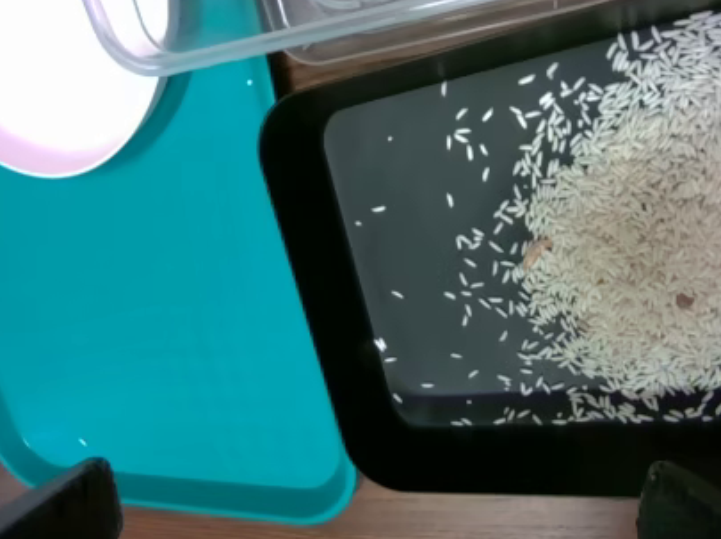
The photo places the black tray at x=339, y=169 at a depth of 27.0 cm.
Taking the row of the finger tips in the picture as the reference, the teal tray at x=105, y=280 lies above it.
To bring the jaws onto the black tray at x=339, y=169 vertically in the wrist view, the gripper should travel 0.6 cm up.
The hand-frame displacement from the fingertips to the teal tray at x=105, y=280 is 16.6 cm to the left, 7.4 cm down and 24.5 cm forward.
